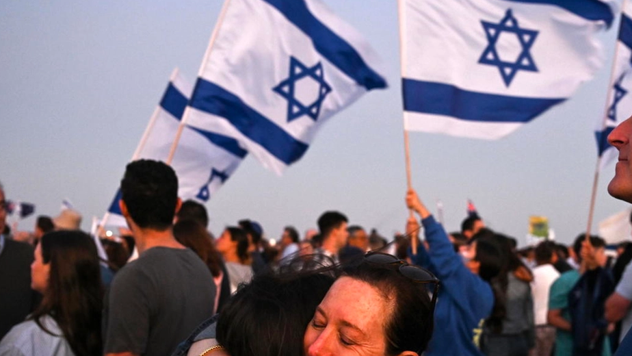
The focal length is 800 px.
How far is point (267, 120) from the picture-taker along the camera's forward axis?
24.6ft

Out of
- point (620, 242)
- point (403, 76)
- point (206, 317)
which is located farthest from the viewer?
point (620, 242)

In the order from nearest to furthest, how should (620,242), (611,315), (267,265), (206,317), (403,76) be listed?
1. (267,265)
2. (206,317)
3. (611,315)
4. (403,76)
5. (620,242)

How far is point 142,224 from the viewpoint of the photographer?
4.02m

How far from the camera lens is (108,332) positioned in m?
3.60

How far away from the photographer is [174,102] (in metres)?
9.43

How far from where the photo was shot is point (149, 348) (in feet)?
12.2

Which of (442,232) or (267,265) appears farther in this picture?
(442,232)

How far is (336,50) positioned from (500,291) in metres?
2.82

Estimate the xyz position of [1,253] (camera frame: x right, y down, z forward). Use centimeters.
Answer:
(-196, 47, 496)

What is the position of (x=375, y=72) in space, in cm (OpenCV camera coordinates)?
(61, -107, 818)

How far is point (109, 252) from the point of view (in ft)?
27.9

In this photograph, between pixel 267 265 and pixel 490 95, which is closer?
pixel 267 265

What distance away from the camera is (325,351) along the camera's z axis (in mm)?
2011

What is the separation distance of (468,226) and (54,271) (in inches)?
378

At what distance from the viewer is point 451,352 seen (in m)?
6.06

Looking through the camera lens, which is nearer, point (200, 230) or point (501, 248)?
point (200, 230)

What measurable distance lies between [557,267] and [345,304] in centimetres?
1068

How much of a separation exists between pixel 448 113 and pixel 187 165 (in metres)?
2.79

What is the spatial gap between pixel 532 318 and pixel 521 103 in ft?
7.82

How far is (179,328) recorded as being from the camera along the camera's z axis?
3.78 metres

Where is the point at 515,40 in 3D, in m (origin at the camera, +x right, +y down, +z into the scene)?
(1.87, -1.29, 7.52)

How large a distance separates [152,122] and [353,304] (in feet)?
21.3
